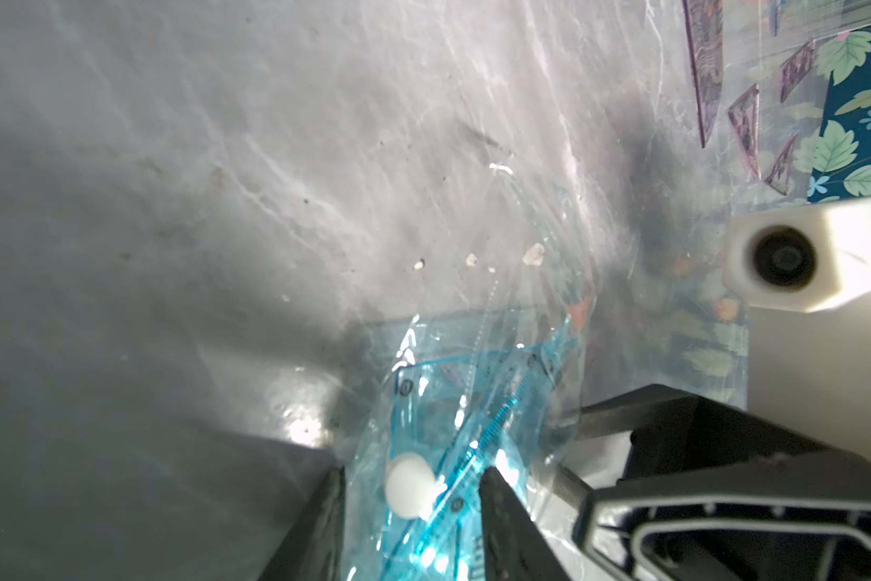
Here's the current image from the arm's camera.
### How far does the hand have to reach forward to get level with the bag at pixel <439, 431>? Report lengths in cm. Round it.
2

